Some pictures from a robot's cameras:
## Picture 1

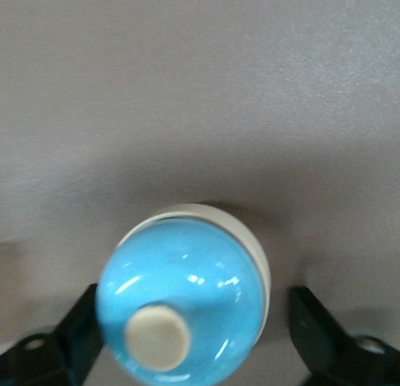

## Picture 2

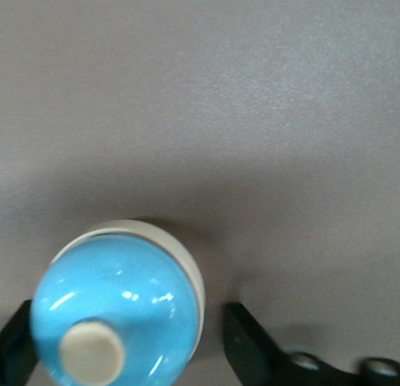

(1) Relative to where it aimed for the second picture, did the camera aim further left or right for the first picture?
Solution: Left.
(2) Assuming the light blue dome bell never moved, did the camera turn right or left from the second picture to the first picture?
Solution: Left.
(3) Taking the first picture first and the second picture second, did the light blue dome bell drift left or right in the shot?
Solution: Left.
